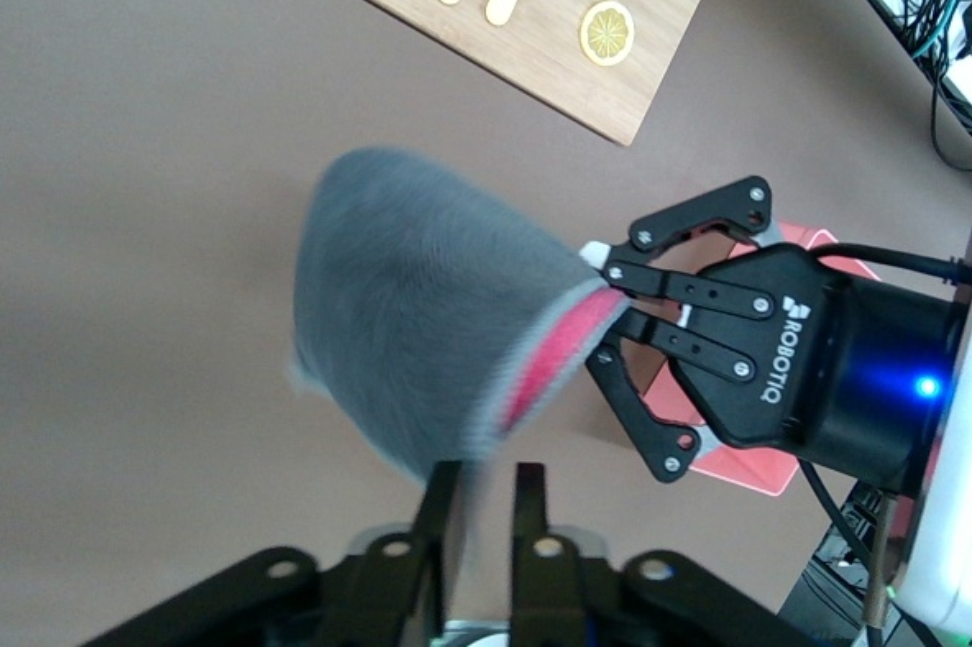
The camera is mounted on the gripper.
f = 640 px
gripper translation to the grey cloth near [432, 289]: left 1 in, up 2 in, forward 1 in
